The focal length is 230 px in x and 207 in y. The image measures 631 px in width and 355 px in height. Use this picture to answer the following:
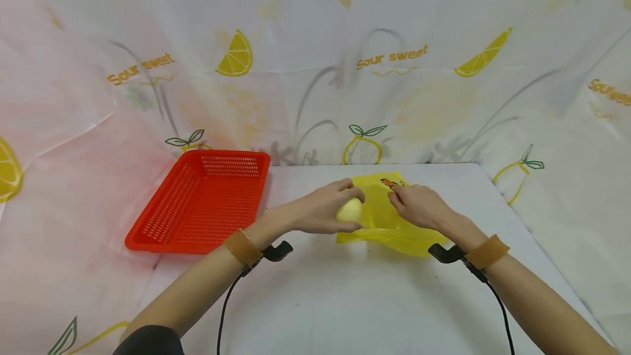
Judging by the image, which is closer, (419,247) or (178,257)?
(419,247)

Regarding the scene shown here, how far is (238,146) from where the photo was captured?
28.45 inches

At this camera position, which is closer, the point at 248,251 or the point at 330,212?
the point at 248,251

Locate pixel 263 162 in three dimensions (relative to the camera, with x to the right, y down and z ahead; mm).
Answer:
(-169, -47, 672)

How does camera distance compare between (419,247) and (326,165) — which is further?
(326,165)

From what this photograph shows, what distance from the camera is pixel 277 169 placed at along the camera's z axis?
2.590 feet

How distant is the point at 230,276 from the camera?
0.34 metres

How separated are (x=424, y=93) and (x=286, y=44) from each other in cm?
37.4

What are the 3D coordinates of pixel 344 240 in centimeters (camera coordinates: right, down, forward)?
(4.5, 13.7, 45.4)

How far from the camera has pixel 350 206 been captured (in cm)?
41.7

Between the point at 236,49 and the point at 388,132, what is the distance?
464 mm

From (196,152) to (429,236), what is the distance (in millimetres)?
683

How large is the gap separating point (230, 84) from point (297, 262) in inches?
20.13

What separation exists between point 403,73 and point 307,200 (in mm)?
420

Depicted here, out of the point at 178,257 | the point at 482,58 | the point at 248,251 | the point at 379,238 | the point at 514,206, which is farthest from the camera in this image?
the point at 514,206

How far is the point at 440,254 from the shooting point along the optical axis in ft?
1.36

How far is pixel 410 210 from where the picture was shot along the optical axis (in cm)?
43.0

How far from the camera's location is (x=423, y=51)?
20.35 inches

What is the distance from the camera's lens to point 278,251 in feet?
1.29

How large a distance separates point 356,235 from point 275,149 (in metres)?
0.41

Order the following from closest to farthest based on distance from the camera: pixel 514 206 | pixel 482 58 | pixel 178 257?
pixel 482 58 → pixel 178 257 → pixel 514 206

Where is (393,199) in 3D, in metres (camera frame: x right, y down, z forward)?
(0.144, 0.049, 0.469)

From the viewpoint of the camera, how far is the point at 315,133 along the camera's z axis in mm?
690
